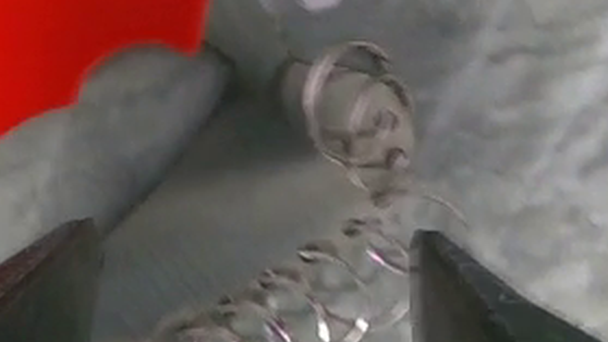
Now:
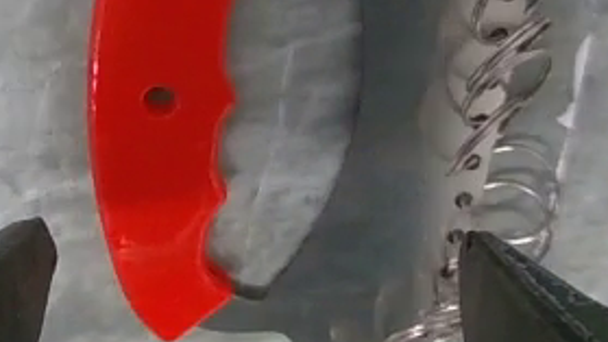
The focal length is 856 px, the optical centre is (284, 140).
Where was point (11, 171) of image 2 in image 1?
out of view
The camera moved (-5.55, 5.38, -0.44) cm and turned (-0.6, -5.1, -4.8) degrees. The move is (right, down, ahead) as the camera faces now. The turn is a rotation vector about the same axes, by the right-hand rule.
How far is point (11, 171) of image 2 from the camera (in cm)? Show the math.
In image 1: out of view, so can't triangulate
Estimated depth ≈ 18.0 cm
